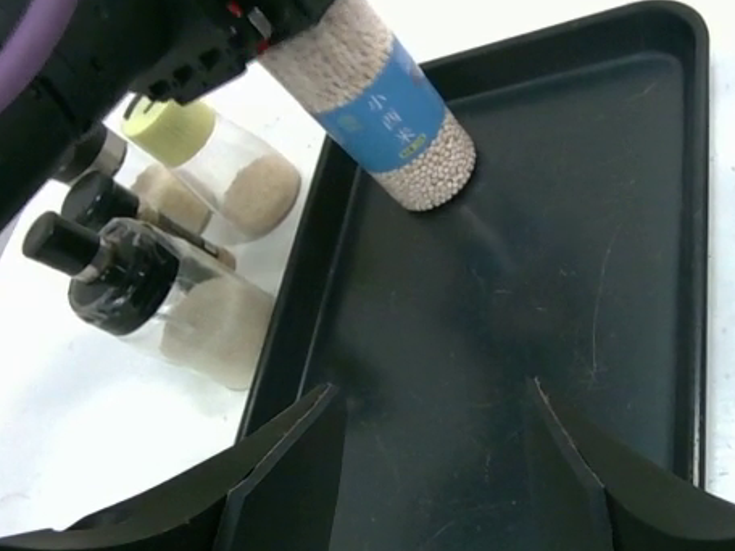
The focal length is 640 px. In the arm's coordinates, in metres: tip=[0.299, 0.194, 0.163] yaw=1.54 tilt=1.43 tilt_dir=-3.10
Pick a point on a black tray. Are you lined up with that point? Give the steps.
Black tray: pixel (560, 274)
Where the gripper would land if lowered vertically: (616, 518)
Gap right in the picture ≈ -0.010 m
Gap up in the picture ≈ 0.120 m
Picture right, in the arm's axes = (cos(yaw), sin(yaw)) = (cos(1.54), sin(1.54)) = (0.031, 1.000)
Picture up, in the arm's axes = (-sin(yaw), cos(yaw)) = (-1.000, 0.031)
Move = gap right · picture right + gap up · picture up = -0.010 · (0.031, 1.000) + 0.120 · (-1.000, 0.031) = (-0.120, -0.006) m
Goal = tip + move = (0.299, 0.194) + (-0.120, -0.006) = (0.179, 0.188) m
Length of the move = √((-0.120)² + (-0.006)²) = 0.120 m
Lined up (within 0.02 m)? 0.120 ≥ 0.02, so no
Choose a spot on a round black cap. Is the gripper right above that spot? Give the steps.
Round black cap: pixel (62, 244)
Where the gripper would land if lowered vertically: (616, 518)
Gap right in the picture ≈ -0.204 m
Gap up in the picture ≈ 0.122 m
Picture right, in the arm's axes = (cos(yaw), sin(yaw)) = (cos(1.54), sin(1.54)) = (0.031, 1.000)
Picture up, in the arm's axes = (-sin(yaw), cos(yaw)) = (-1.000, 0.031)
Move = gap right · picture right + gap up · picture up = -0.204 · (0.031, 1.000) + 0.122 · (-1.000, 0.031) = (-0.128, -0.200) m
Goal = tip + move = (0.299, 0.194) + (-0.128, -0.200) = (0.171, -0.006) m
Length of the move = √((-0.128)² + (-0.200)²) = 0.237 m
Lined up (within 0.02 m)? 0.237 ≥ 0.02, so no
